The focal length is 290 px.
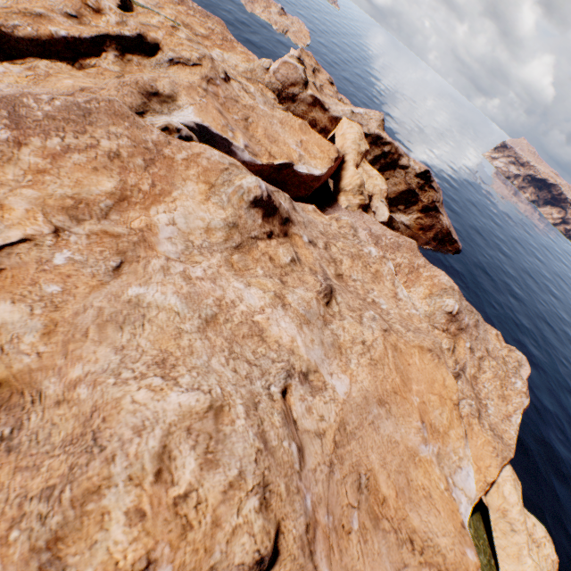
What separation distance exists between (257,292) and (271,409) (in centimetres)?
725

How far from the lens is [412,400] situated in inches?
703

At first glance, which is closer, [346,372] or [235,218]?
[346,372]

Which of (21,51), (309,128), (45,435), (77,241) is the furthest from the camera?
(309,128)

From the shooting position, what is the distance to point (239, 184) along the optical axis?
66.7 ft

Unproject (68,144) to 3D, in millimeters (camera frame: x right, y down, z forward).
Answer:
(-12377, -8057, 16266)

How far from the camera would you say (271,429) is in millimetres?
11992

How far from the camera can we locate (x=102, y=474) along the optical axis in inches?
337

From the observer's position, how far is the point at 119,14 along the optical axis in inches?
1084

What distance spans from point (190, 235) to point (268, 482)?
14.1 meters

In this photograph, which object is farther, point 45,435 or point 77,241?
point 77,241

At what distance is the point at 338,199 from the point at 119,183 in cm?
3085

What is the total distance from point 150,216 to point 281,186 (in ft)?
68.7

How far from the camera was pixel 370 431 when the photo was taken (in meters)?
15.9

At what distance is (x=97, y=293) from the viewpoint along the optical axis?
1373 centimetres

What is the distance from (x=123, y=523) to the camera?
8.33 m

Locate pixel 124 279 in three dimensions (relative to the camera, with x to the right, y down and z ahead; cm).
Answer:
(-829, -30, 1470)

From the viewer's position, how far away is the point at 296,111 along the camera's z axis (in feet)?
163

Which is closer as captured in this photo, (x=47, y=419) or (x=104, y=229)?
(x=47, y=419)

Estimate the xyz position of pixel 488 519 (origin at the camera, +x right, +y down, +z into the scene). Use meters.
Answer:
(20.95, 24.17, 29.47)

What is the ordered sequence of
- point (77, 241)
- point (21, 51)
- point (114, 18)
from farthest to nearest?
point (114, 18) > point (21, 51) > point (77, 241)

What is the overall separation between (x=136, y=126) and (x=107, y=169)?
4573 mm

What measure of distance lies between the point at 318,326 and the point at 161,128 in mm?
18103
